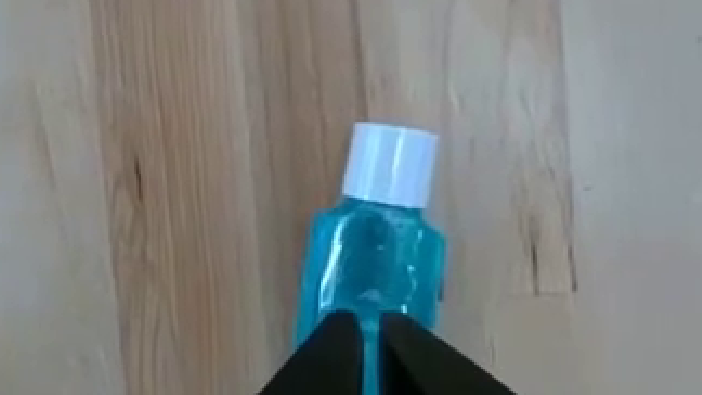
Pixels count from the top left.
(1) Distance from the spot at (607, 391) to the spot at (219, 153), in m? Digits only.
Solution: 0.127
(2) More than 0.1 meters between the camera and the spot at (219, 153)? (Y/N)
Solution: Y
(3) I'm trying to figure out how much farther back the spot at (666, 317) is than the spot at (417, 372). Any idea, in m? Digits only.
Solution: 0.114
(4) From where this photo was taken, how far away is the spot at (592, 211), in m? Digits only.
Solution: 0.197
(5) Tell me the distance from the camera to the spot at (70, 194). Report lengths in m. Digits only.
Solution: 0.202
